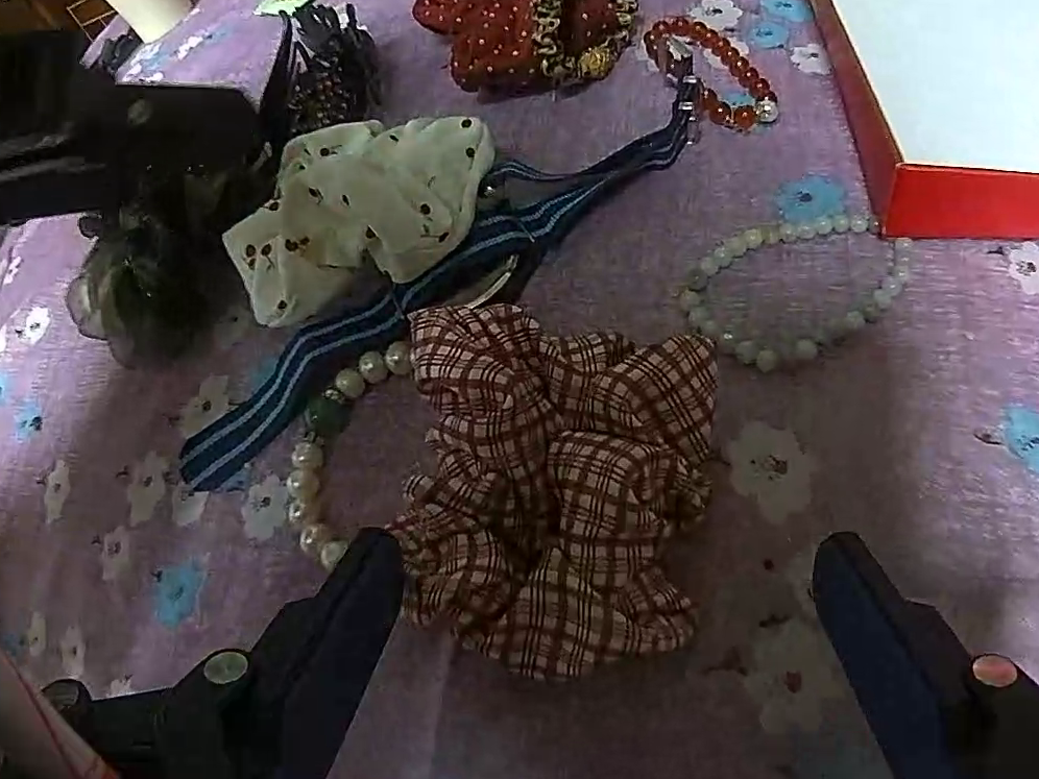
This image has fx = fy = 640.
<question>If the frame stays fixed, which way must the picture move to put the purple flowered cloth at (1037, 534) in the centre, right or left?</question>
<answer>Left</answer>
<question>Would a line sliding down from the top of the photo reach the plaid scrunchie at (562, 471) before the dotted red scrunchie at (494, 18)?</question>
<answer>No</answer>
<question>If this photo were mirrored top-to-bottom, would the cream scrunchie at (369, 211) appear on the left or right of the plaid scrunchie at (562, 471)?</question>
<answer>Left</answer>
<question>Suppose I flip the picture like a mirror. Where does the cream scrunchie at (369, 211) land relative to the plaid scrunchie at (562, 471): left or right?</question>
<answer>Right</answer>
